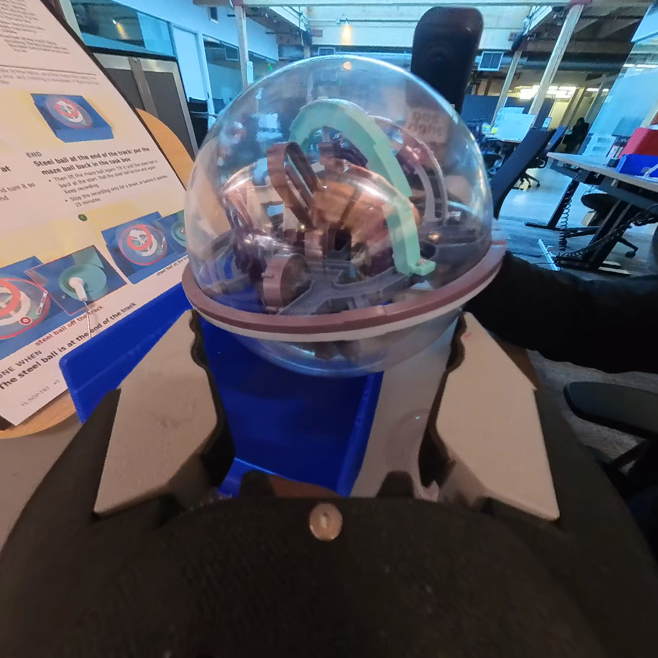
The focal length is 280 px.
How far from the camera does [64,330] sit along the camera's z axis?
236mm

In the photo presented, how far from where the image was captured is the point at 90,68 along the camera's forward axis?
298 mm

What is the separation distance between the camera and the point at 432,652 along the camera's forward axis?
37 millimetres

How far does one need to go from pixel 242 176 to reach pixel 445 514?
120mm

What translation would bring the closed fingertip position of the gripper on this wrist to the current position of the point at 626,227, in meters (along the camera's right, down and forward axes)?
(1.928, -0.642, 1.634)

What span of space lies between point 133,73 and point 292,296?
854mm

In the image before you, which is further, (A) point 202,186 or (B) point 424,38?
(B) point 424,38

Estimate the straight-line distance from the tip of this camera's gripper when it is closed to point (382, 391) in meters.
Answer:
0.192

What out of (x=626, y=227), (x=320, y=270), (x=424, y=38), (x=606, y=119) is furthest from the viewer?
(x=606, y=119)

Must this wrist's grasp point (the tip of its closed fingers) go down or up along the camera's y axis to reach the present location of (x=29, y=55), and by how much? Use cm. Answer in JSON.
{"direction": "up", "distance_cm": 24.0}

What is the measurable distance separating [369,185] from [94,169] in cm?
32.7

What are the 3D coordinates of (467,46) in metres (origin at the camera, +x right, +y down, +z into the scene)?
(0.094, -0.192, 0.188)

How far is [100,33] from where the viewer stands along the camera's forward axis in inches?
175.98

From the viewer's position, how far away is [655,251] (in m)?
2.340

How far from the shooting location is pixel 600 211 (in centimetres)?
265.1

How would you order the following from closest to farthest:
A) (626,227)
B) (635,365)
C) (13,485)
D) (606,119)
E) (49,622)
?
(49,622) < (13,485) < (635,365) < (626,227) < (606,119)

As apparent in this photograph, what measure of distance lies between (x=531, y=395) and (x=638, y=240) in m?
4.865

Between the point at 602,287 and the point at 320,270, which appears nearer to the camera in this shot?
the point at 320,270

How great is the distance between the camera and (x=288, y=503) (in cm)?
5.2

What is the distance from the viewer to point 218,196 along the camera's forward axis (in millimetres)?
108

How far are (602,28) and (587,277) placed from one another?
617.2cm

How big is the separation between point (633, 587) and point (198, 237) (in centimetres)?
14.5

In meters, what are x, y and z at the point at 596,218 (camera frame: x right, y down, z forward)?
(2.862, -1.177, 2.950)

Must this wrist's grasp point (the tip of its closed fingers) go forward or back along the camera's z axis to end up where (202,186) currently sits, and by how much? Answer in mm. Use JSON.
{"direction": "back", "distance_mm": 42}

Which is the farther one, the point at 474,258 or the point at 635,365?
the point at 635,365

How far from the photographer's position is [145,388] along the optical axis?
0.082m

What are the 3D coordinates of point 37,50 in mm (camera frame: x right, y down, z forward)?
(-277, -265, 263)
